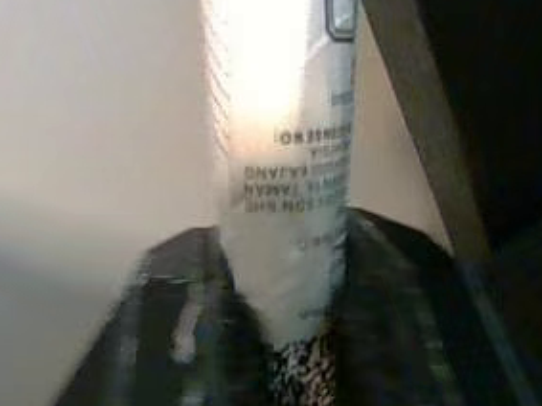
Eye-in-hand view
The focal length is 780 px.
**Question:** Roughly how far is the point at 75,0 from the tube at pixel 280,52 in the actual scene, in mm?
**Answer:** 253mm.

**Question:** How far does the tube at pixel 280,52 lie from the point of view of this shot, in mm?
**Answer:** 69mm.

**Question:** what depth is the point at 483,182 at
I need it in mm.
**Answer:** 307mm.

